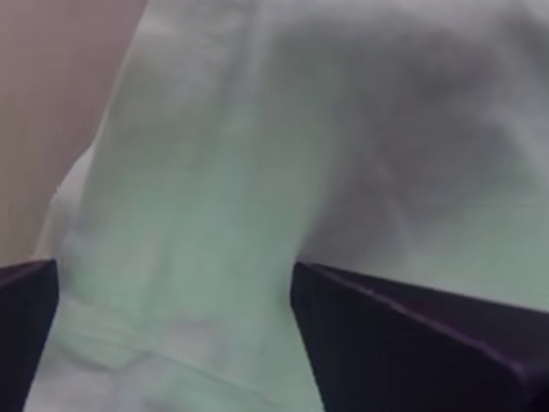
[INFO] camera depth of the point at column 481, row 18: 11.6 centimetres.
[INFO] distance from camera to the point at column 397, row 37: 11.1 centimetres.
[INFO] the point at column 309, row 125 depth estimate: 11.1 centimetres.
